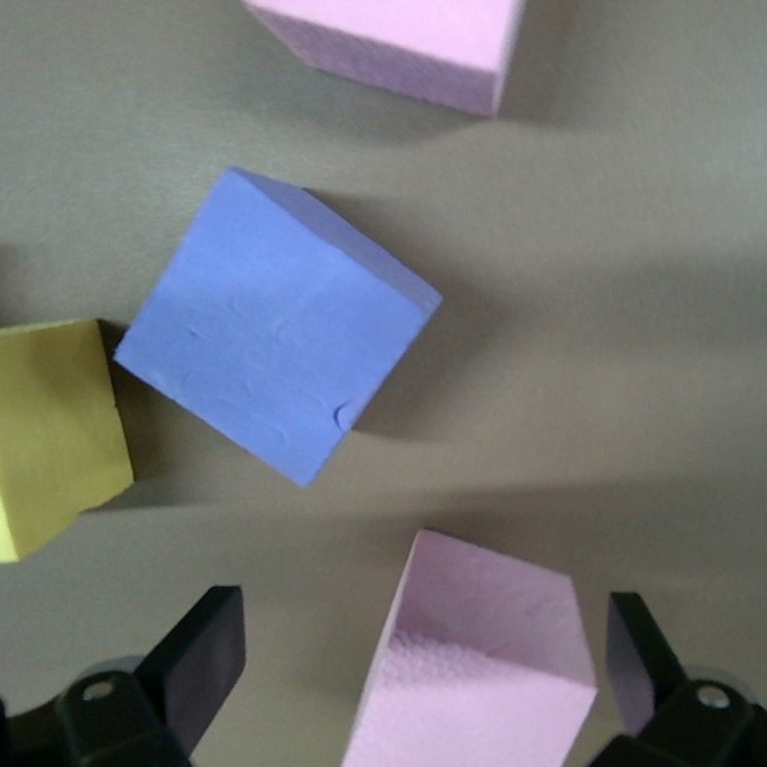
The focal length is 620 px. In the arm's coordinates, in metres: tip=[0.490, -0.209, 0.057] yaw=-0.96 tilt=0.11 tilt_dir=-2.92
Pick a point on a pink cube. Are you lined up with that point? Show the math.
Pink cube: pixel (480, 678)
Where the gripper would land: (439, 554)
Offset right in the image ≈ 0.014 m
Offset up in the image ≈ -0.018 m
Image right, in the arm's axes = (cos(yaw), sin(yaw)) = (cos(-0.96), sin(-0.96)) = (0.574, -0.819)
Image up, in the arm's axes = (-sin(yaw), cos(yaw)) = (0.819, 0.574)
Move = offset right × image right + offset up × image up = 0.014 × (0.574, -0.819) + (-0.018) × (0.819, 0.574) = (-0.007, -0.022) m
Target = tip + move = (0.490, -0.209) + (-0.007, -0.022) = (0.483, -0.231) m
Length of the move = √((-0.007)² + (-0.022)²) = 0.023 m
Lined up (within 0.02 m)? 0.023 ≥ 0.02, so no
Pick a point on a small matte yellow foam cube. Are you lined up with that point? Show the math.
Small matte yellow foam cube: pixel (39, 456)
Where the gripper would land: (439, 554)
Offset right in the image ≈ -0.118 m
Offset up in the image ≈ 0.040 m
Image right, in the arm's axes = (cos(yaw), sin(yaw)) = (cos(-0.96), sin(-0.96)) = (0.574, -0.819)
Image up, in the arm's axes = (-sin(yaw), cos(yaw)) = (0.819, 0.574)
Move = offset right × image right + offset up × image up = -0.118 × (0.574, -0.819) + 0.040 × (0.819, 0.574) = (-0.035, 0.120) m
Target = tip + move = (0.490, -0.209) + (-0.035, 0.120) = (0.455, -0.089) m
Length of the move = √((-0.035)² + 0.120²) = 0.125 m
Lined up (within 0.02 m)? 0.125 ≥ 0.02, so no
